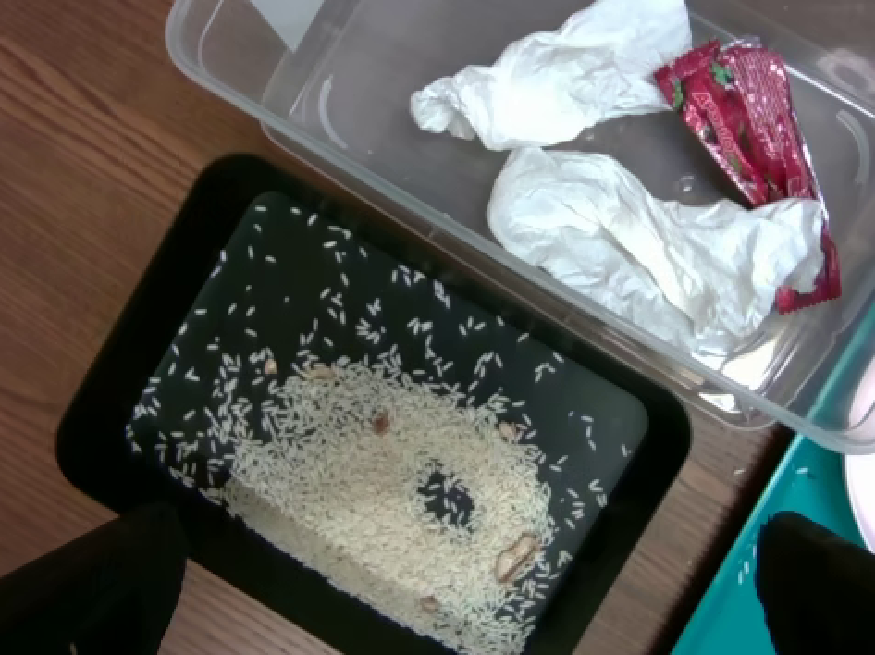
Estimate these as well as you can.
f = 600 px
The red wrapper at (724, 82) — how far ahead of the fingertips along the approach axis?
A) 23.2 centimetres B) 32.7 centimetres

A

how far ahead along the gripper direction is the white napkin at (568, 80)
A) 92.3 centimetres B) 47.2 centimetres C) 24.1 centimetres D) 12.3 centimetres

C

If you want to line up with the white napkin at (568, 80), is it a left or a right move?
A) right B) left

A

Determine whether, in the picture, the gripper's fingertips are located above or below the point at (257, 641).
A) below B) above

B

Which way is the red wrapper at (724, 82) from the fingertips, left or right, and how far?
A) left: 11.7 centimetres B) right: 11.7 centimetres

B

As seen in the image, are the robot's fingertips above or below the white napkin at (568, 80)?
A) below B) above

A

